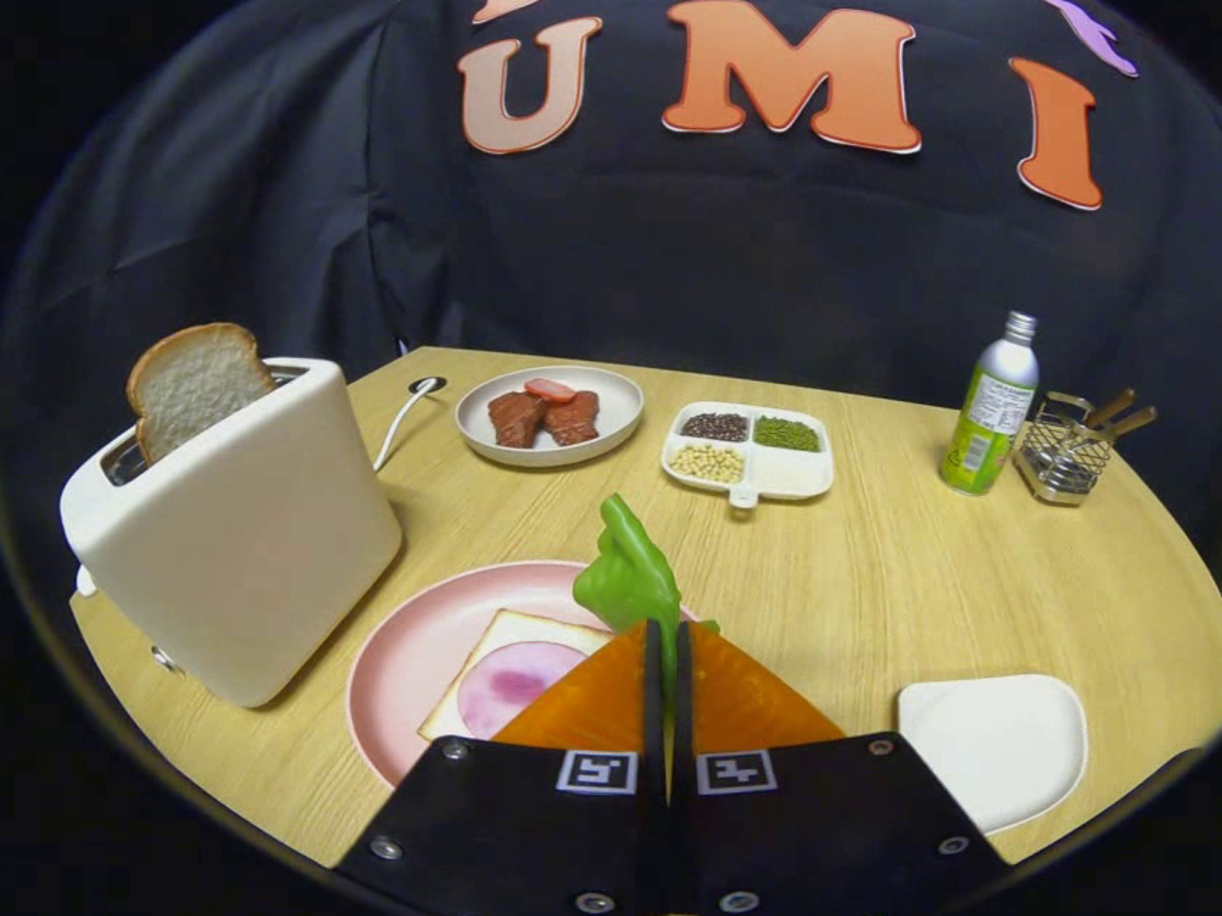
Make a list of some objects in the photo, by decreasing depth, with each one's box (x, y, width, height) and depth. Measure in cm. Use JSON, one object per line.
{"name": "white round plate", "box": [454, 365, 190, 102], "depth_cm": 57.0}
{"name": "brown meat piece", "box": [543, 391, 56, 55], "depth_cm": 50.2}
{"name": "brown meat piece", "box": [487, 391, 61, 58], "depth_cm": 48.5}
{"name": "white divided tray", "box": [660, 401, 174, 108], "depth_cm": 44.0}
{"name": "metal wire basket", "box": [1015, 391, 99, 115], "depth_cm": 38.2}
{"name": "green bottle", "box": [940, 311, 99, 184], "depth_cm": 35.6}
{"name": "bread slice", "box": [417, 608, 195, 133], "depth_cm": 24.0}
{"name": "pink plate", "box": [345, 561, 262, 226], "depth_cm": 20.2}
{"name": "pink ham slice", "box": [456, 641, 129, 98], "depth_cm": 19.7}

